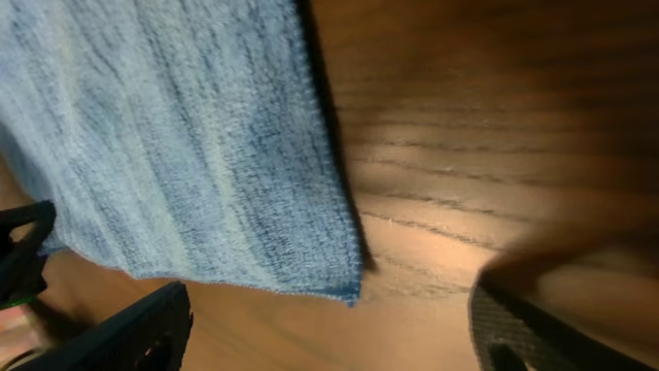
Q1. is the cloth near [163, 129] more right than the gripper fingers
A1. Nope.

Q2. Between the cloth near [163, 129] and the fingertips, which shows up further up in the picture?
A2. The cloth near [163, 129].

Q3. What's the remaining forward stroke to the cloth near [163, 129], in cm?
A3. Approx. 6.9 centimeters.

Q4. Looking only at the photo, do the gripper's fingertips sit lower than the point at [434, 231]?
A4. Yep.

